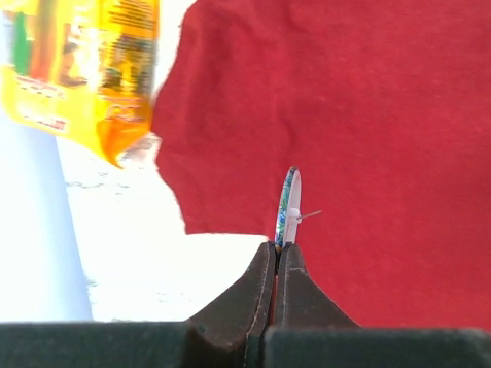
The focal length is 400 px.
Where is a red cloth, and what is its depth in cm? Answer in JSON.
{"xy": [441, 89], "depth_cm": 25.5}
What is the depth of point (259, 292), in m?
0.097
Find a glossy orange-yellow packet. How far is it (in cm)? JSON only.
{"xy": [79, 9], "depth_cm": 30.5}
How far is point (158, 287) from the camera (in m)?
0.433
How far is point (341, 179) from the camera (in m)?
0.301
